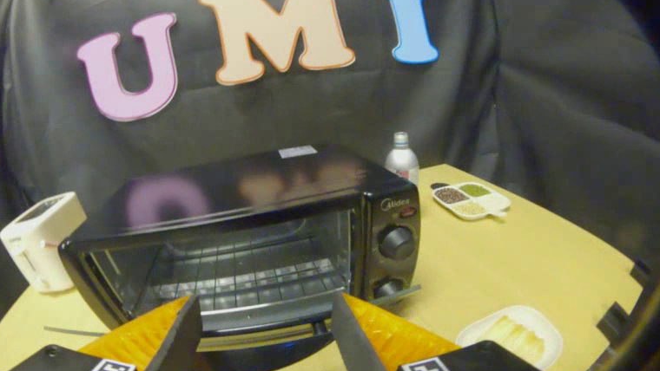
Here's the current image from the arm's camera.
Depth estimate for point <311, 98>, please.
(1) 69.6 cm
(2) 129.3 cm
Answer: 1
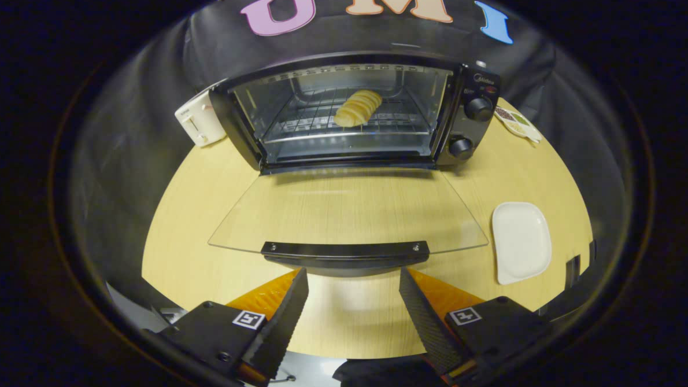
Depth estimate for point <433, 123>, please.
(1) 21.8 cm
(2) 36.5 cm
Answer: 1
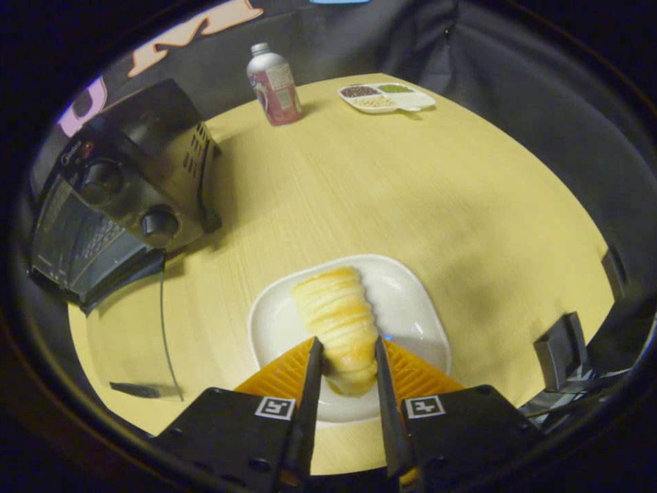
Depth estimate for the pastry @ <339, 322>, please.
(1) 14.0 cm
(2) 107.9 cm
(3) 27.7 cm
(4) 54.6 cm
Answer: 1
